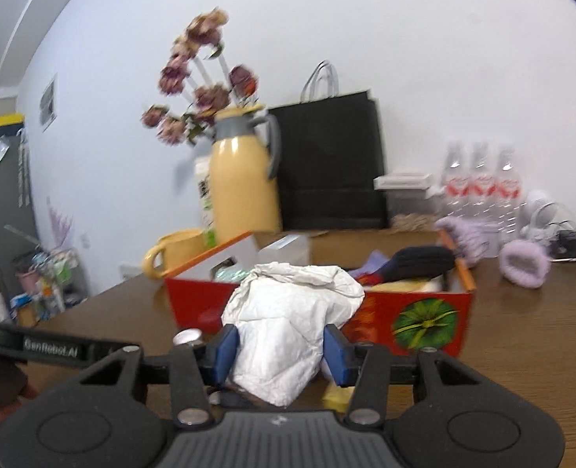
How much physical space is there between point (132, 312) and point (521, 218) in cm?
77.8

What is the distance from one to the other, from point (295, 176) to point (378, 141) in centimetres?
20.0

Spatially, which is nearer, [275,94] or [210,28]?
[210,28]

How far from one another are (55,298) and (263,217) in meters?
1.70

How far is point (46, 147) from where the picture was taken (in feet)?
4.92

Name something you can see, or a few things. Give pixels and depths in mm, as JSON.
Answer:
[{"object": "red cardboard box", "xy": [417, 324], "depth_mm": 224}, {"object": "crumpled white paper bag", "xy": [292, 312], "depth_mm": 133}]

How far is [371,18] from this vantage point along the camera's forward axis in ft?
1.82

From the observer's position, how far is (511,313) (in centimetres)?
27.2

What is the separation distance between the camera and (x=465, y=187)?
52.9cm

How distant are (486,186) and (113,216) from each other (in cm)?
141.9

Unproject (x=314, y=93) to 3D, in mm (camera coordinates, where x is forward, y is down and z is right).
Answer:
(678, -356, 67)

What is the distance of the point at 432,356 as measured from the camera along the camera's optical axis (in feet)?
0.26

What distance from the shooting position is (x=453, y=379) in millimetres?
70

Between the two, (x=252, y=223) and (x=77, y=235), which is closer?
(x=252, y=223)

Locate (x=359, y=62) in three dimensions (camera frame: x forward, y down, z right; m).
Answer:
(0.607, -0.419, 0.173)

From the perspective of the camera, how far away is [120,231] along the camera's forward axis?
3.951 ft

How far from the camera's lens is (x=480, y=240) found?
1.348ft

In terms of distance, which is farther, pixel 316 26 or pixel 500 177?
pixel 316 26
